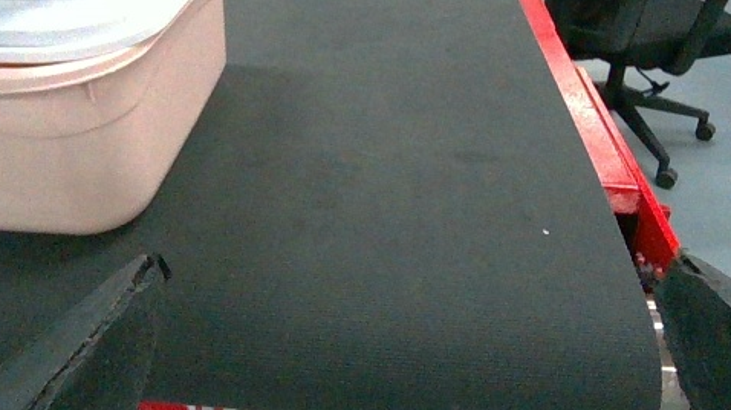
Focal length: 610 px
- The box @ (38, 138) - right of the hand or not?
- No
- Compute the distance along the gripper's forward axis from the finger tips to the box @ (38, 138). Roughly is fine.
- 233 millimetres
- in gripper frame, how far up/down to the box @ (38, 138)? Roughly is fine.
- Down 114 millimetres
